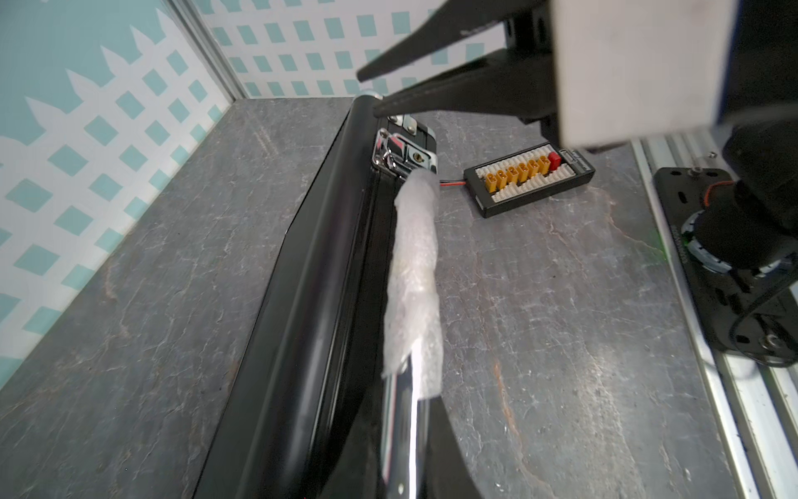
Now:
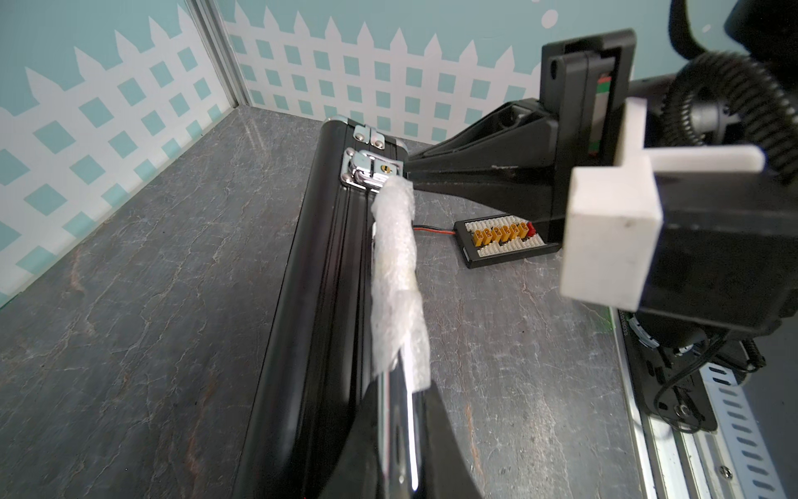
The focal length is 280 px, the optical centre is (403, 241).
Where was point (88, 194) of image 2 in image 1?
[111, 211]
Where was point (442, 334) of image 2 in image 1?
[460, 292]
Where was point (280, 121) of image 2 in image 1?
[276, 107]
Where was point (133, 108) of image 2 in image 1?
[135, 121]
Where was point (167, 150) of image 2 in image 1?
[176, 158]
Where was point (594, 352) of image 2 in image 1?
[645, 288]
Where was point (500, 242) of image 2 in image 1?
[518, 183]
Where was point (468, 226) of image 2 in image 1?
[479, 172]
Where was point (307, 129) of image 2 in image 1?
[302, 109]
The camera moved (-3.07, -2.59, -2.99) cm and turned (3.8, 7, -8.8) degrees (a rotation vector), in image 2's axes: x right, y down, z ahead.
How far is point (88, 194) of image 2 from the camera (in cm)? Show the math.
Same point in image 1: (111, 211)
Lens distortion: small
With the camera's turn undone = (111, 211) rotated by (-3.8, -7, 8.8) degrees = (41, 173)
Parallax in x = 41 - 88 = -47 px
Pixels from centre = 41 - 403 = -362 px
Depth = (focal length · move right - pixels from centre · move ahead) / parallax = (280 · (-3.07) - (-362) · (-2.99)) / (-47) = (-859.6 - 1082.38) / (-47) = -1941.98 / (-47) = 41.3 cm
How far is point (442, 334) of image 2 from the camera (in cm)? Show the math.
Same point in image 1: (460, 292)
Lens distortion: small
With the camera's turn undone = (460, 292) rotated by (-3.8, -7, 8.8) degrees = (416, 316)
Parallax in x = 416 - 442 = -26 px
Pixels from centre = 416 - 403 = 13 px
Depth = (focal length · move right - pixels from centre · move ahead) / parallax = (280 · (-3.07) - 13 · (-2.99)) / (-26) = (-859.6 - (-38.87)) / (-26) = -820.73 / (-26) = 31.6 cm
